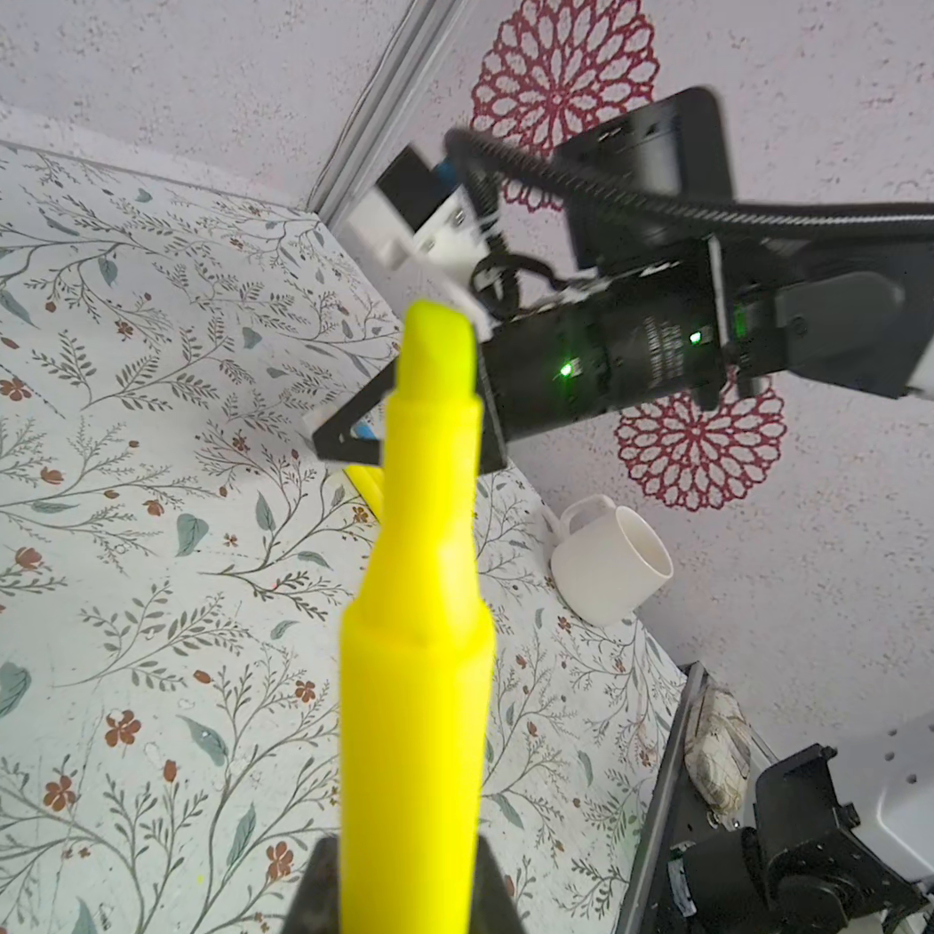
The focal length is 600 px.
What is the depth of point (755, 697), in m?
0.713
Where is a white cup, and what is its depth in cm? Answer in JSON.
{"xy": [612, 564], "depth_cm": 57.3}
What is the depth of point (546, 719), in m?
0.471
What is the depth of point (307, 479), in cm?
44.7
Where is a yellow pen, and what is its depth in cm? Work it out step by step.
Location: (417, 619)
Opposite edges: (339, 683), (490, 686)
Size in the image = sqrt((490 - 339)^2 + (686 - 683)^2) = 151 px
True size: about 1.5 cm
Depth = focal length * true size / size in the image = 600 * 1.5 / 151 = 6.0 cm
